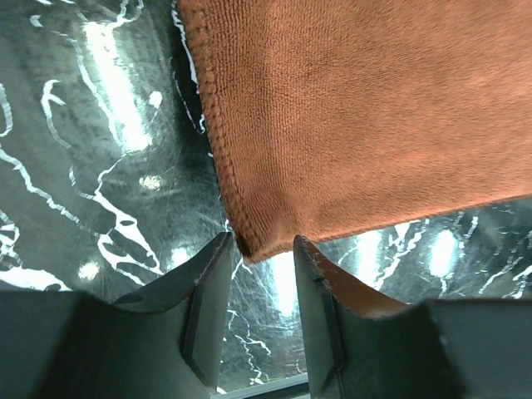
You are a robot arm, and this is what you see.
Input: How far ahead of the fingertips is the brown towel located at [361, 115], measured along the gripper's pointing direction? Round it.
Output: Approx. 4 centimeters.
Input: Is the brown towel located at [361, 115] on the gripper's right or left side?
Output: Looks like right.
